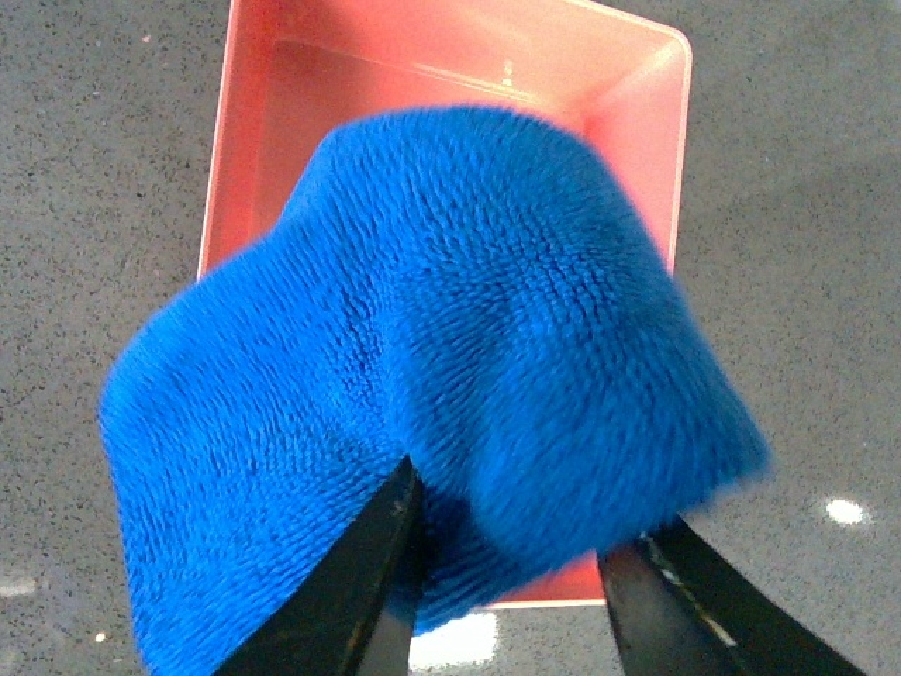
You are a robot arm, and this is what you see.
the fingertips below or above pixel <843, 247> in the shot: below
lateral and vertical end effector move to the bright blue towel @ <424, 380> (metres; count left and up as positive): [0.01, 0.02]
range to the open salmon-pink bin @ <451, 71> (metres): 0.36
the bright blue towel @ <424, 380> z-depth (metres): 0.09
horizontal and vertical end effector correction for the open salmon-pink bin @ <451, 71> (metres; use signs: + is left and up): [0.01, 0.04]
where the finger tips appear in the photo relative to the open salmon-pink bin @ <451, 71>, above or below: below
